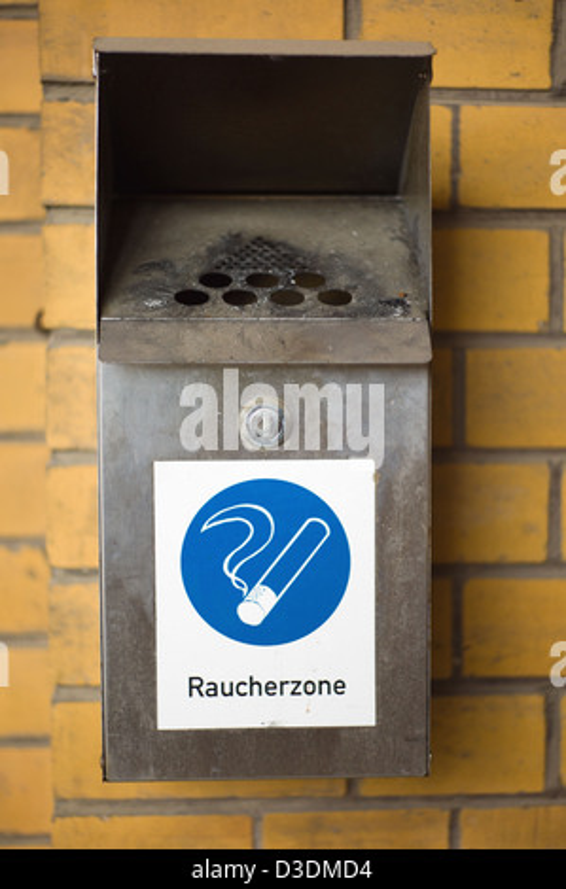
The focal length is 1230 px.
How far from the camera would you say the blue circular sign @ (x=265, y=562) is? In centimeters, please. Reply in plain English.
Seen from the camera, the blue circular sign @ (x=265, y=562) lies at a depth of 86.9 cm.
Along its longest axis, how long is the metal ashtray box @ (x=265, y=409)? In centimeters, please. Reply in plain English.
Measured along its longest side, the metal ashtray box @ (x=265, y=409) is about 51.9 cm.
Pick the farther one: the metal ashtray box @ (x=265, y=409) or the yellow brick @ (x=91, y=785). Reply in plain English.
From the camera's viewpoint, the farther of the metal ashtray box @ (x=265, y=409) and the yellow brick @ (x=91, y=785) is the yellow brick.
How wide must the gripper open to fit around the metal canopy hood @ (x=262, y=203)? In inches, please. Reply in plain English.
The estimated width of the metal canopy hood @ (x=262, y=203) is 9.8 in.
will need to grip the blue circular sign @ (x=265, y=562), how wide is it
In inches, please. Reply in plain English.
The true width of the blue circular sign @ (x=265, y=562) is 4.7 in.
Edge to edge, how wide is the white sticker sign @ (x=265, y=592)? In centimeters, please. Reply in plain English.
The white sticker sign @ (x=265, y=592) is roughly 15.5 cm across.
